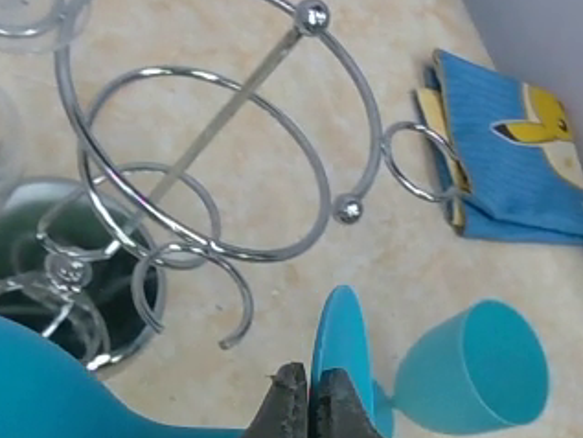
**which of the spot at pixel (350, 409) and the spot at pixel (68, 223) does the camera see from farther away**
The spot at pixel (68, 223).

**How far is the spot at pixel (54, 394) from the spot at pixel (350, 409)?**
3.2 inches.

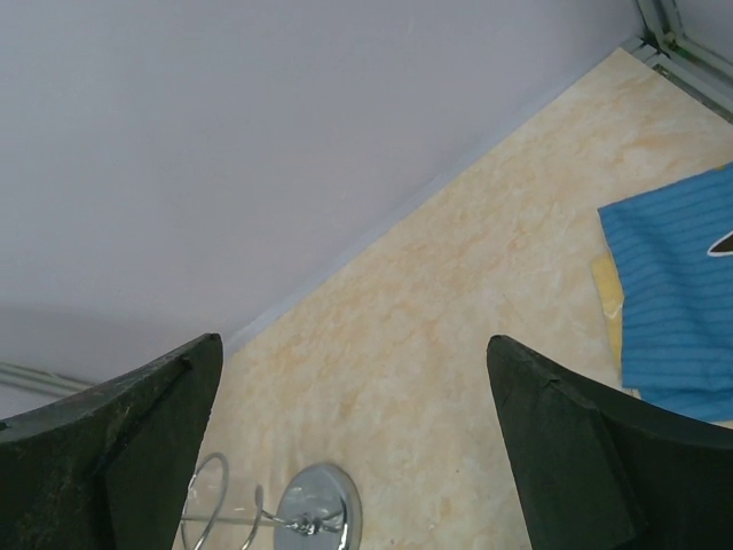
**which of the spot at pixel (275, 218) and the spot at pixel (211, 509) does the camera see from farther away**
The spot at pixel (275, 218).

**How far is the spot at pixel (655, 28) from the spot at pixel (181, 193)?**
26.6 inches.

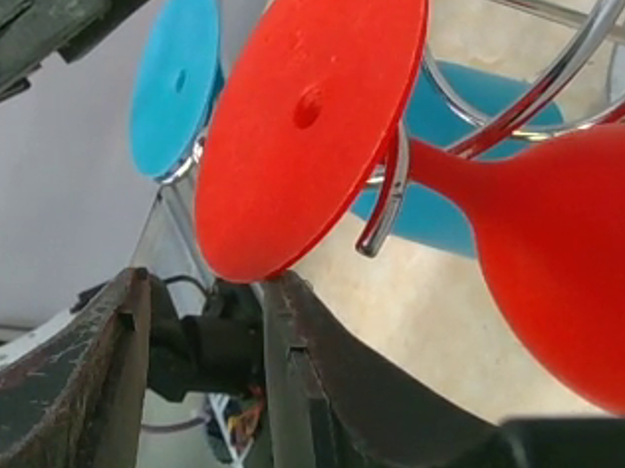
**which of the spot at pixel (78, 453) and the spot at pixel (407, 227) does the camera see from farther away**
The spot at pixel (407, 227).

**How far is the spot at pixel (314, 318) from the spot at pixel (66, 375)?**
1.4 inches.

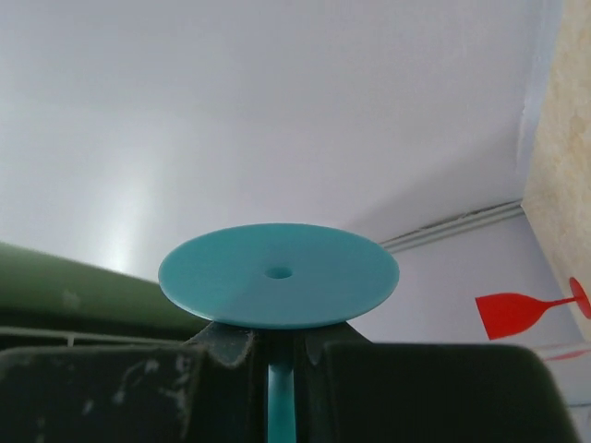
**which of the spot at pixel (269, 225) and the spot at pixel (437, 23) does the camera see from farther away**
The spot at pixel (437, 23).

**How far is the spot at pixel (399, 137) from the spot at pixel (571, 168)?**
9.2 inches.

